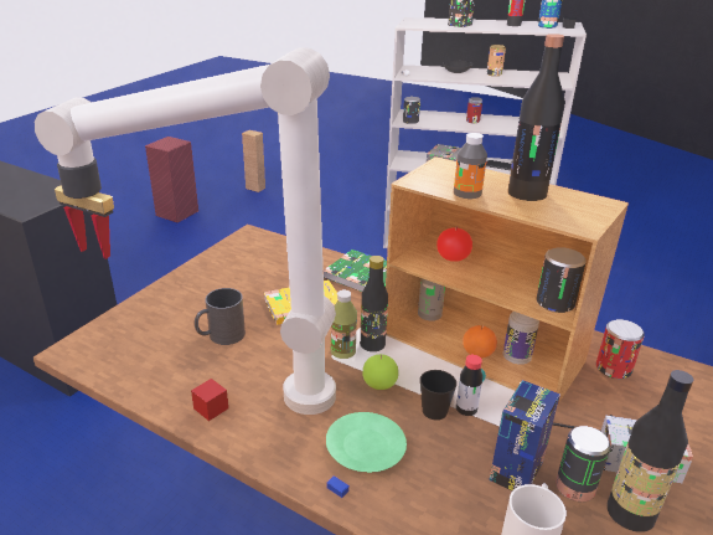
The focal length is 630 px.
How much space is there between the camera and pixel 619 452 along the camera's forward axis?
3.848ft

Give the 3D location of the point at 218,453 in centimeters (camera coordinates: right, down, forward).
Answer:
(-26.3, 35.6, 119.2)

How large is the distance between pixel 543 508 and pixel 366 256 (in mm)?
913

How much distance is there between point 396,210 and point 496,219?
23.7 centimetres

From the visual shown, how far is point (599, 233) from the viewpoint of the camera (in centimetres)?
115.7

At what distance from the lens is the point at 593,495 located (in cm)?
113.5

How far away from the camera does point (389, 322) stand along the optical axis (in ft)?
5.022

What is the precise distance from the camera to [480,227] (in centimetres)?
147.8

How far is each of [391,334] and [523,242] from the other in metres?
0.368

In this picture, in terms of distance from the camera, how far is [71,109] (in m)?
1.123

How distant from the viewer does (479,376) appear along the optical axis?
1262 mm

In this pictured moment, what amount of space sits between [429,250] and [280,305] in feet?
1.304

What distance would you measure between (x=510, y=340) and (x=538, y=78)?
56.0cm

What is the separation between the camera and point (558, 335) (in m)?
1.481

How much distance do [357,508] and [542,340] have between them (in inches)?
25.25

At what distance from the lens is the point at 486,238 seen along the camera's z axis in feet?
4.859

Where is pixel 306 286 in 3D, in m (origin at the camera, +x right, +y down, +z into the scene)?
(-0.091, 0.034, 1.156)

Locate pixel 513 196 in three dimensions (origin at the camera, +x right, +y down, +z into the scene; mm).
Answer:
(310, -140, 1285)
